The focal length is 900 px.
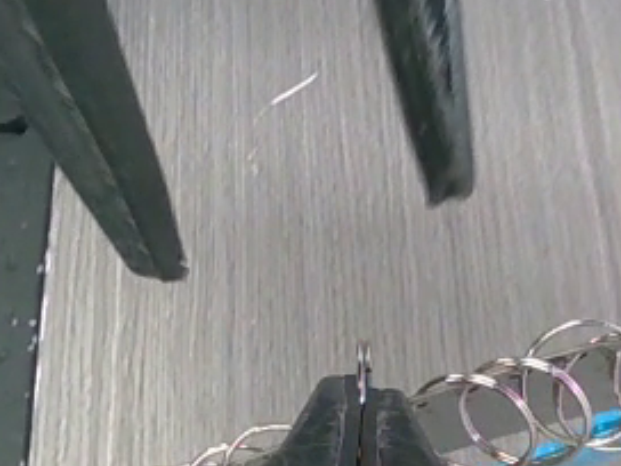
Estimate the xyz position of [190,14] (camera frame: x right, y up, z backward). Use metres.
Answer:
(-0.052, 0.096, -0.410)

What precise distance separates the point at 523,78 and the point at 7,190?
222mm

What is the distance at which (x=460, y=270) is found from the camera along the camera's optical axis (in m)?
0.353

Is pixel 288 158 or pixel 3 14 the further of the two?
pixel 288 158

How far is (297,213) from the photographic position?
36.6 centimetres

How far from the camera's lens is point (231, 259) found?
35.9cm

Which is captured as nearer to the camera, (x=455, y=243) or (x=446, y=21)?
(x=446, y=21)

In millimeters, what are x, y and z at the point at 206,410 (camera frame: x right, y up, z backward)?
(-38, -66, -333)

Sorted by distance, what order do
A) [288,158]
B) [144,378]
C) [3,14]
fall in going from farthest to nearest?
[288,158] > [144,378] > [3,14]

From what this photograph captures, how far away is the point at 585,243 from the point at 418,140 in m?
0.252

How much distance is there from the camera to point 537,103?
0.384 m

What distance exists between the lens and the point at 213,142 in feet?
1.252

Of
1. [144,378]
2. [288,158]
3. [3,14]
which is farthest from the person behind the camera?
[288,158]

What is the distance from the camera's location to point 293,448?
0.109 metres

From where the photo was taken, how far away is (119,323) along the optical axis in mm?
349

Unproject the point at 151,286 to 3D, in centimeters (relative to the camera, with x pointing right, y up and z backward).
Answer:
(-6.2, -2.2, -35.5)

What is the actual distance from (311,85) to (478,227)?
9.6 centimetres

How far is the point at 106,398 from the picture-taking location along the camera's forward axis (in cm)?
33.7

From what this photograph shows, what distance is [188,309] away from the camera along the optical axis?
351 mm

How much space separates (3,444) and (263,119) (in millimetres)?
165

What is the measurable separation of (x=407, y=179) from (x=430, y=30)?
0.258 m

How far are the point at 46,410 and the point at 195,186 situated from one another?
0.347 feet
